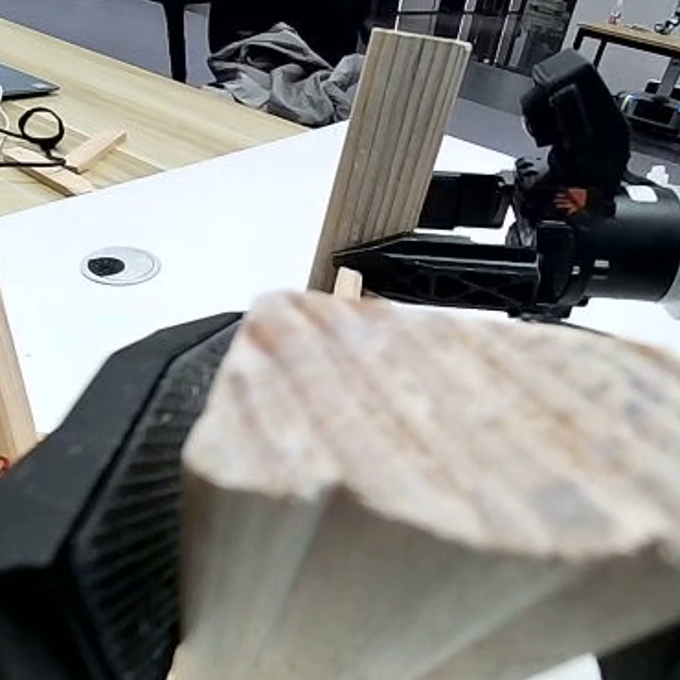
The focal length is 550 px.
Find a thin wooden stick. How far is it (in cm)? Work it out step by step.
Pixel: (412, 74)
Endpoints: (342, 152), (429, 177)
Span in the image = √((429 − 342)² + (177 − 152)²) = 91 px
Real span ≈ 3.4 cm
Distance from the camera = focal length × real span / span in the image = 550 × 3.4 / 91 = 20.5 cm
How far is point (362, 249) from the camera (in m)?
0.210
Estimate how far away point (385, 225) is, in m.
0.212
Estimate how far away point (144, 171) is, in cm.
61.2
